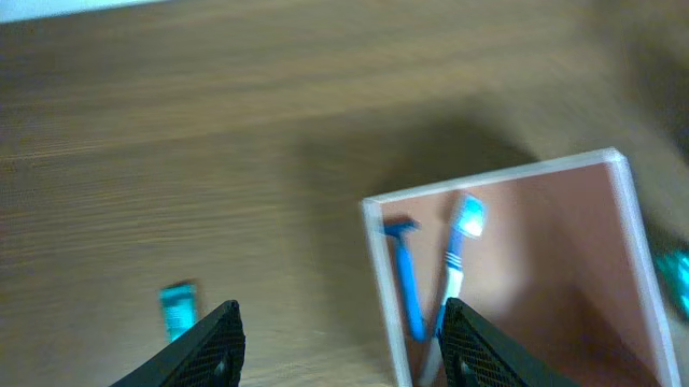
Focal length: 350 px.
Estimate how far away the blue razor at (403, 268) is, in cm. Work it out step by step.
Physical size ~ 10.8 cm
Endpoints: (400, 222), (409, 332)
Size in the image = sqrt((409 - 400)**2 + (332 - 222)**2) = 110 px
Depth = focal length * physical size / size in the image = 350 * 10.8 / 110 = 34.4 cm
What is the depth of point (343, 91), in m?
0.356
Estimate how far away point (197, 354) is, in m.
0.067
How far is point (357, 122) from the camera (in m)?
0.354
